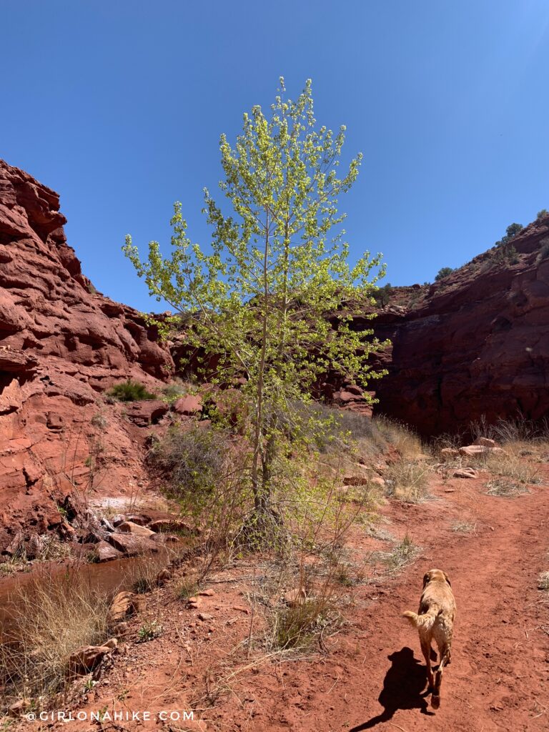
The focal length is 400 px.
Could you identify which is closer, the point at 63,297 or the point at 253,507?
the point at 253,507

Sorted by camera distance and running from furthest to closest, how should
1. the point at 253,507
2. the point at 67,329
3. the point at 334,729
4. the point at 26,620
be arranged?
the point at 67,329
the point at 253,507
the point at 26,620
the point at 334,729

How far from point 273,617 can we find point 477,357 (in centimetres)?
2121

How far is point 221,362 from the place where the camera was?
605 centimetres

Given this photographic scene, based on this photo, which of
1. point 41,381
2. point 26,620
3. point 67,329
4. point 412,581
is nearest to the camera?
point 26,620

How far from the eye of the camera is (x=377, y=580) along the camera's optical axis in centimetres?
468

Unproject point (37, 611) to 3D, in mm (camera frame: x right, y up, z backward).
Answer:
(-2499, -2590, -4191)

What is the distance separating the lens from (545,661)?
2992 mm

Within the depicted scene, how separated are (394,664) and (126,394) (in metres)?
13.4

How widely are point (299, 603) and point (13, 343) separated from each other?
981cm

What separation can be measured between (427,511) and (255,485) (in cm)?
440

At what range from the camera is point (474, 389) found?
2073 centimetres

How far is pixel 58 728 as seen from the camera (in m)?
2.66

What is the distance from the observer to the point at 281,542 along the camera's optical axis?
5.36 meters

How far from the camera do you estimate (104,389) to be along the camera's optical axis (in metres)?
14.7

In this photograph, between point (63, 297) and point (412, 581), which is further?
point (63, 297)

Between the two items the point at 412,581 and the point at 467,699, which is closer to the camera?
the point at 467,699

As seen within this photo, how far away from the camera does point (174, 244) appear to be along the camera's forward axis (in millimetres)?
5496

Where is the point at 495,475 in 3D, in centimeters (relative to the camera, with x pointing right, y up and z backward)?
(594, -294, -1070)

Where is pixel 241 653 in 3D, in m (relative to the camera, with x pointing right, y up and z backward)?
(-0.27, -2.36, -3.26)

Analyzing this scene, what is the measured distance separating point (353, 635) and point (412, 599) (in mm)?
935

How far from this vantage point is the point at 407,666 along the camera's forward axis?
3.04 meters

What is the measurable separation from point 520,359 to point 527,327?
5.93ft
